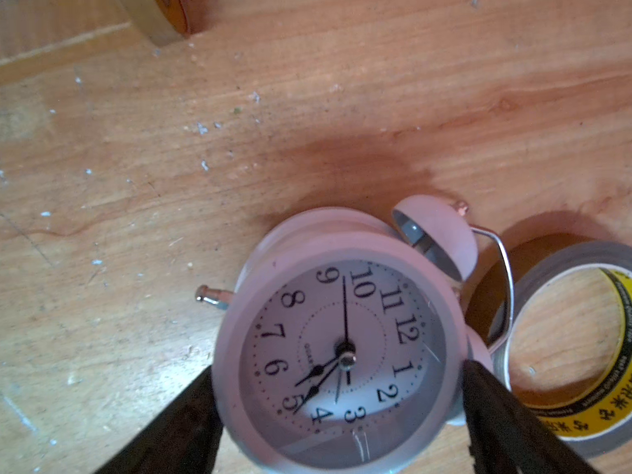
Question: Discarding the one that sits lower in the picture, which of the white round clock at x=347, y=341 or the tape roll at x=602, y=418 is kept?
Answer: The white round clock.

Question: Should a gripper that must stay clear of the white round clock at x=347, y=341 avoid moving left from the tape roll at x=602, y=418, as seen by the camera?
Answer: Yes.

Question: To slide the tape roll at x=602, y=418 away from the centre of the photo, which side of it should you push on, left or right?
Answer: Left.

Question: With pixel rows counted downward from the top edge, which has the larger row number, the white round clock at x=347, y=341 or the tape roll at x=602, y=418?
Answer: The tape roll.

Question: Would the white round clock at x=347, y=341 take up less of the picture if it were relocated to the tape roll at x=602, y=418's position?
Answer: Yes.

